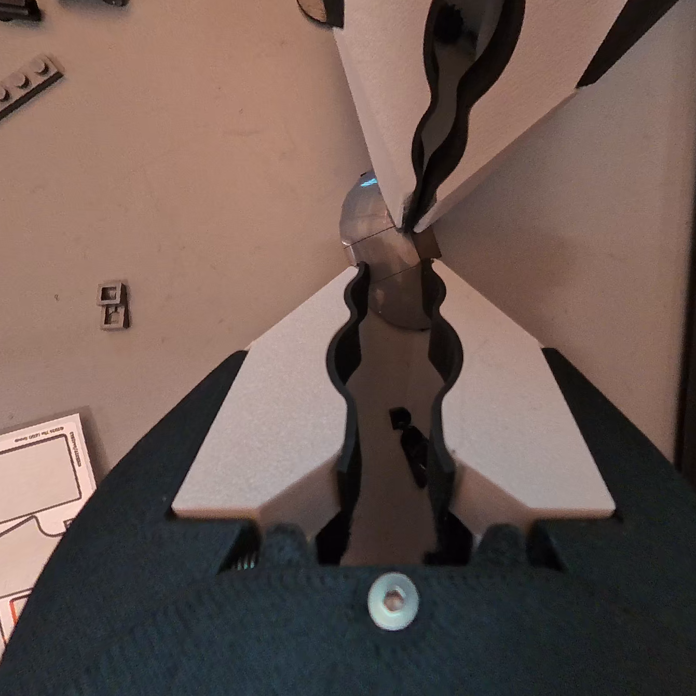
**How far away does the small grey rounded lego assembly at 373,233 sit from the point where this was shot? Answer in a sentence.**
The photo places the small grey rounded lego assembly at 373,233 at a depth of 15.1 cm.

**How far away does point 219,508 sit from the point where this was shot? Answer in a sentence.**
The photo places point 219,508 at a depth of 6.8 cm.

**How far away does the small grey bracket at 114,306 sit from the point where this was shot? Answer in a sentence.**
The photo places the small grey bracket at 114,306 at a depth of 16.1 cm.

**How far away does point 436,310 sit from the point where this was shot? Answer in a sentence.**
The photo places point 436,310 at a depth of 10.5 cm.

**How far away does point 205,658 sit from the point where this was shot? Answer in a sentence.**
The photo places point 205,658 at a depth of 5.0 cm.

